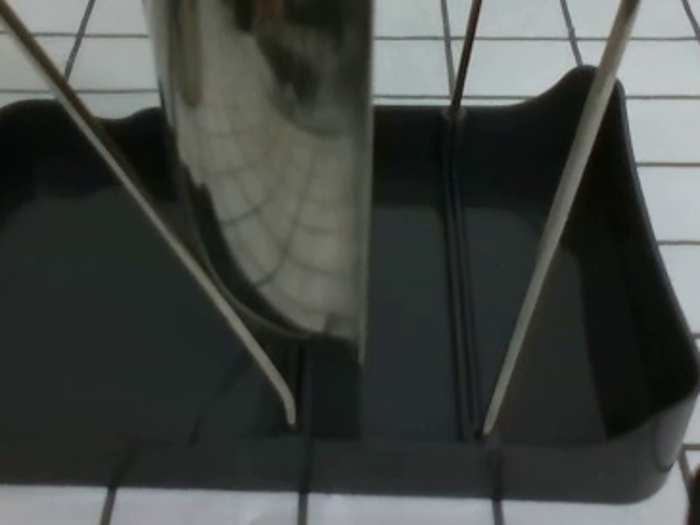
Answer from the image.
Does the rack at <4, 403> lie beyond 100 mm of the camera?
Yes
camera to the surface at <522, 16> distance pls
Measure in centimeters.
48.7
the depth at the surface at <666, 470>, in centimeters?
31.7
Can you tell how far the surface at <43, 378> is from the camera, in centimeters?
33.7
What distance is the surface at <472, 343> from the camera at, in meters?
0.352
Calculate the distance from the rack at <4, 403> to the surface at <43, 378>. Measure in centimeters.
1.3
